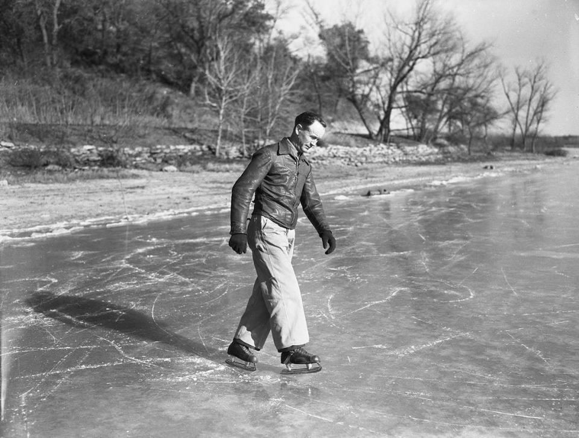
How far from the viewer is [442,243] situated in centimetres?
906

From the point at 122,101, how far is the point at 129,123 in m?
4.49

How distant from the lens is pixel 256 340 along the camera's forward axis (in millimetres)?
4043

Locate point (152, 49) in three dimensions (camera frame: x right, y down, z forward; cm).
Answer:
(-873, -1083, 3959)

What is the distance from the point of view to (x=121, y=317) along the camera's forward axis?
541cm

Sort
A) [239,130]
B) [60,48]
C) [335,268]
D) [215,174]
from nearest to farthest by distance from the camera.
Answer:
1. [335,268]
2. [215,174]
3. [239,130]
4. [60,48]

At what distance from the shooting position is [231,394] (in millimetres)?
3654

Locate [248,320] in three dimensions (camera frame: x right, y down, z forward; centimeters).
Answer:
(-27, 67, 407)

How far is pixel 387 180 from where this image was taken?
876 inches

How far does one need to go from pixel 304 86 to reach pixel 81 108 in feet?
62.5

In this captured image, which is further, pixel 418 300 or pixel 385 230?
pixel 385 230

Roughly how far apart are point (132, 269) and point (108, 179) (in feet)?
36.2

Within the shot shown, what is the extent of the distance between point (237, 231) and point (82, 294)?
310 centimetres

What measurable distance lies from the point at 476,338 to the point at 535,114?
206ft

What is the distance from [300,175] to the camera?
4086 mm

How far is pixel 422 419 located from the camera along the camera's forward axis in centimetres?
328

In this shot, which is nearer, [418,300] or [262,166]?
[262,166]

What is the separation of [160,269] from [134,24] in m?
36.3

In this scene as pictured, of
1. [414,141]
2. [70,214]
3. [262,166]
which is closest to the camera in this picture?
[262,166]

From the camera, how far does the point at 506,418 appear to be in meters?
3.29

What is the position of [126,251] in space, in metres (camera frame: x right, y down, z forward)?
(-2.23, 0.45, 8.47)

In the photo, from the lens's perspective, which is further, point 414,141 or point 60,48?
point 414,141

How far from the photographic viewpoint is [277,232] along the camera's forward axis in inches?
155
